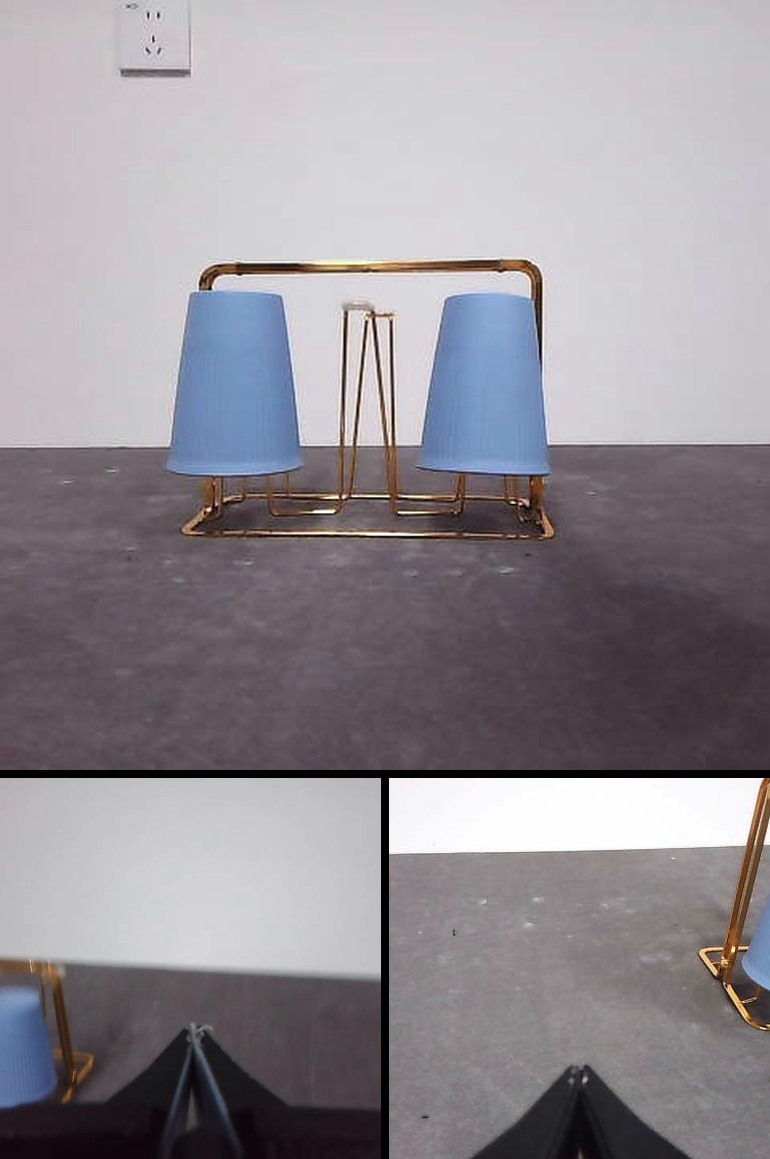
Need depth of pixel (591, 885) from the camera. Answer in a sentence.
Answer:
The distance between the lens and pixel (591, 885) is 0.603 m.
Depth to pixel (723, 1008), please. Answer in a sentence.
Answer:
The estimated depth of pixel (723, 1008) from the camera is 0.375 m.
Would you say pixel (629, 1040) sits under 0.2 m away from the camera?
Answer:
No
how far away is pixel (674, 938) from the camera in this shot
Answer in a sentence.
Answer:
The estimated depth of pixel (674, 938) from the camera is 0.479 m.
How far does pixel (582, 1093) sit from pixel (696, 823)? Tell me briefly.
Answer:
Straight-line distance, pixel (696, 823) to pixel (582, 1093): 0.712 m.
